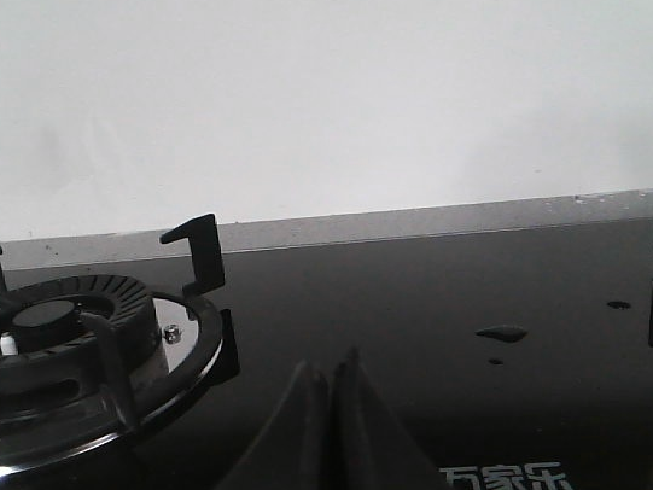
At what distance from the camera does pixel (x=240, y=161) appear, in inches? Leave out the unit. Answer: 21.8
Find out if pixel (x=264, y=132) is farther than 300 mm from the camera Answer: Yes.
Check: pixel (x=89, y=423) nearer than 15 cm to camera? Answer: No.
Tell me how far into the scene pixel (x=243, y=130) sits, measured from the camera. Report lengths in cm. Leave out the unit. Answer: 54.3
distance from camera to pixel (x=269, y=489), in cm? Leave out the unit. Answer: 6.7
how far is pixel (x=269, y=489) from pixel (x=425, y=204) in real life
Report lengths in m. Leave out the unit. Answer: 0.514
